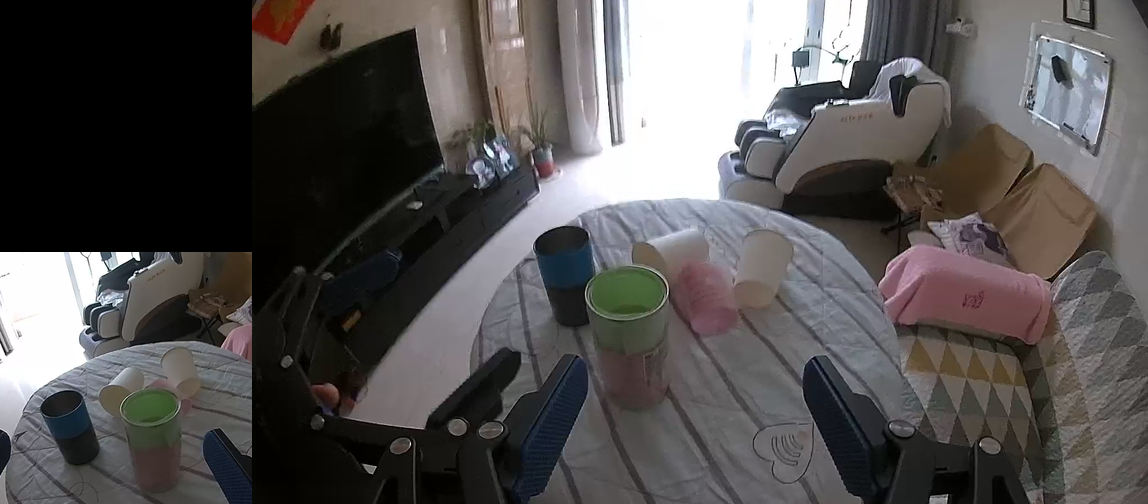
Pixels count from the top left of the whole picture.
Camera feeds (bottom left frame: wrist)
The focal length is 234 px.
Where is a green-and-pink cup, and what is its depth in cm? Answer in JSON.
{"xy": [153, 441], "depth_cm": 23.3}
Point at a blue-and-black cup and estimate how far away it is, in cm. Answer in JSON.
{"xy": [69, 426], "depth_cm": 30.7}
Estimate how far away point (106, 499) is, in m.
0.284
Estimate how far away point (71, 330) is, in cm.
290.0
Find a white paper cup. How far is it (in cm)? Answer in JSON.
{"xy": [123, 388], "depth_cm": 39.4}
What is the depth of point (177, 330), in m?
2.096
